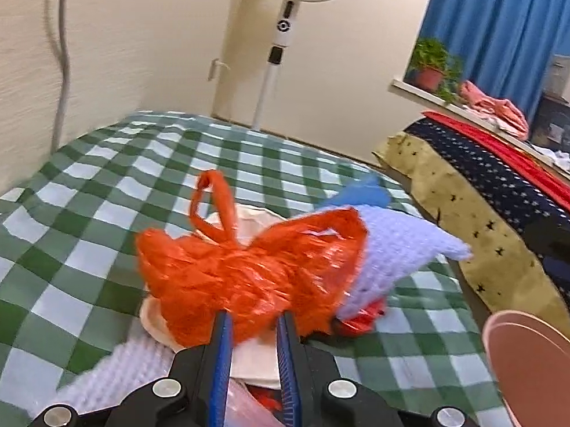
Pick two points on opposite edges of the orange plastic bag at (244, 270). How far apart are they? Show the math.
Actual size ≈ 12.5 cm
Edges: (136, 240), (342, 297)
Size in the image = √((342 − 136)² + (297 − 240)²) = 214 px
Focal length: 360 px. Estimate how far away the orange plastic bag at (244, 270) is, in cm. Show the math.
Depth = focal length × actual size ÷ size in the image = 360 × 12.5 ÷ 214 = 21.0 cm
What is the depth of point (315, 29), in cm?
131.9
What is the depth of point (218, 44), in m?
1.182
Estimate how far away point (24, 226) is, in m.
0.225
